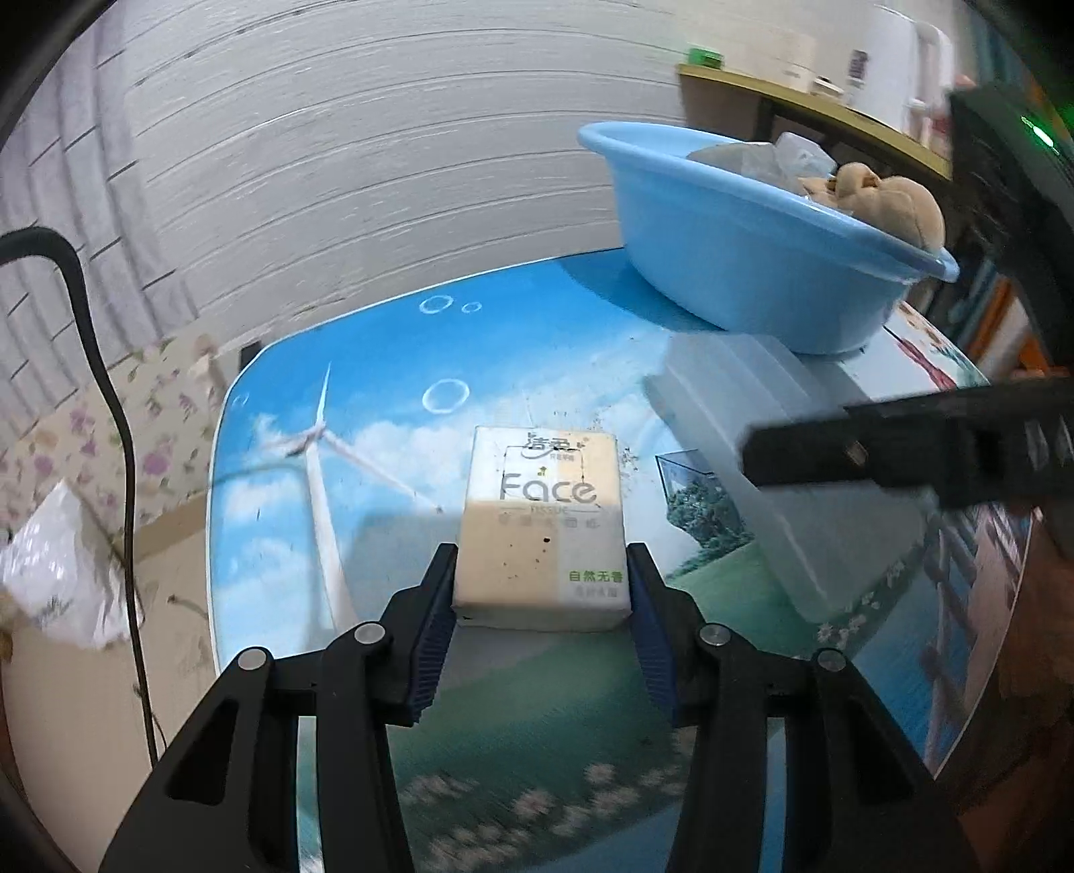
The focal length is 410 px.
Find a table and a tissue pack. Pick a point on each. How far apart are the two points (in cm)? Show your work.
Table: pixel (376, 375), depth ≈ 19.0 cm
Tissue pack: pixel (542, 520), depth ≈ 11.2 cm
Difference in the image plane ≈ 9.8 cm
Depth difference = 19.0 - 11.2 = 7.8 cm
Straight-line distance = √(difference in the image plane² + depth difference²) = √(9.8² + 7.8²) = 12.5 cm
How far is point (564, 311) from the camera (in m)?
0.223
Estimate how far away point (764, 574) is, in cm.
12.6
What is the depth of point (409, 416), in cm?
17.3
